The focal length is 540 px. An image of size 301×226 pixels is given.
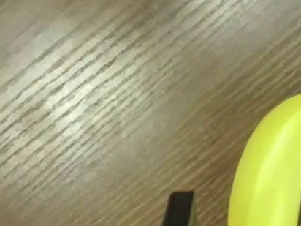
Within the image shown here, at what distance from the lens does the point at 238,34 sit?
0.788 ft

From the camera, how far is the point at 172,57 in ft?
0.804

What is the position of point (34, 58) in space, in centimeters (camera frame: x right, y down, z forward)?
(-5.1, -2.4, 25.7)

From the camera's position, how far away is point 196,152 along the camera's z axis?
0.239 meters

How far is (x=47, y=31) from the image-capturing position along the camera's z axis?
257 mm

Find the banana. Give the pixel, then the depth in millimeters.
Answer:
(267, 195), 215 millimeters

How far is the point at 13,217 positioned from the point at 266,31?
5.52 inches

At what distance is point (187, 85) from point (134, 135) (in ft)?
0.106

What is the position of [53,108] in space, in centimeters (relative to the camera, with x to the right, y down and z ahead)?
(-4.2, -0.1, 25.3)

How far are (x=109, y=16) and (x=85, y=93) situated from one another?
0.036m

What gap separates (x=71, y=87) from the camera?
252 millimetres

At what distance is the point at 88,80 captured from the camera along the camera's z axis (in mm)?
251

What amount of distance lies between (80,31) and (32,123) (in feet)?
0.154

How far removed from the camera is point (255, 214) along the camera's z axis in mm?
216

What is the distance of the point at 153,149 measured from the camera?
0.243m
